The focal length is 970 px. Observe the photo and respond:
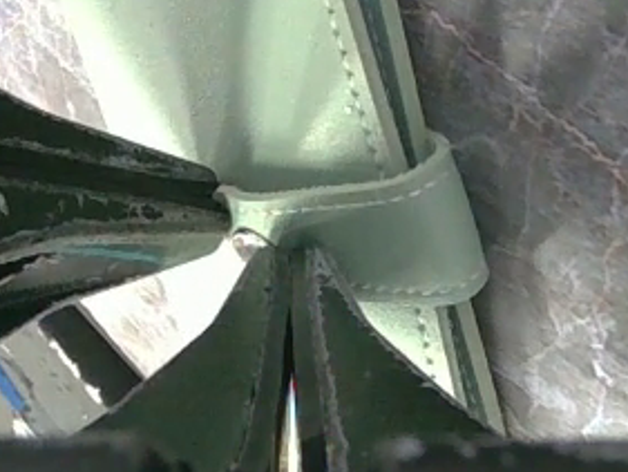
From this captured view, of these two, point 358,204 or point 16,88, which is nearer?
point 358,204

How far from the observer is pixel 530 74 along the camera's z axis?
0.412 ft

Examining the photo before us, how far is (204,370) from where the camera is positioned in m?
0.095

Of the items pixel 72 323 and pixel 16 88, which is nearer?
pixel 16 88

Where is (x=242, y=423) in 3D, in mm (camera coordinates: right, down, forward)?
(-6, 15, 82)

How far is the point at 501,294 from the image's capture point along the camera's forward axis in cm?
14.9

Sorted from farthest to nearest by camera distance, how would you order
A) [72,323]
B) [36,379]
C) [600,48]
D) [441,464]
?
1. [36,379]
2. [72,323]
3. [600,48]
4. [441,464]

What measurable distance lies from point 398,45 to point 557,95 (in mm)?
23

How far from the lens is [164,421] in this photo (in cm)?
8.2

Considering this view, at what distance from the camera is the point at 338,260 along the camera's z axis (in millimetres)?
145

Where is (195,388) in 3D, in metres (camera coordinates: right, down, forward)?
(-0.011, 0.014, 0.090)

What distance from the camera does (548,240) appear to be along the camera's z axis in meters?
0.137

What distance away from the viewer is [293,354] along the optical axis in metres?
0.104

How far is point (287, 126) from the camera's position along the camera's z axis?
141 millimetres

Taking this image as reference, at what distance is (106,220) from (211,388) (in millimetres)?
46

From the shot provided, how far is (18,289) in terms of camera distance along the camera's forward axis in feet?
0.464

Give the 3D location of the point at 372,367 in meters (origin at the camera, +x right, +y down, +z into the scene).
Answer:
(0.006, 0.013, 0.096)

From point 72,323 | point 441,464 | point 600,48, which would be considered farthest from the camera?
point 72,323

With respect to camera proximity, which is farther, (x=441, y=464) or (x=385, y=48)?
(x=385, y=48)

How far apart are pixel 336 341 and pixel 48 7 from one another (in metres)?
0.139

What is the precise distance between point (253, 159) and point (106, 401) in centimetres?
16.9

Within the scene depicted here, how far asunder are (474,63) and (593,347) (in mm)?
44

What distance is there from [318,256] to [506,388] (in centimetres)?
4.3
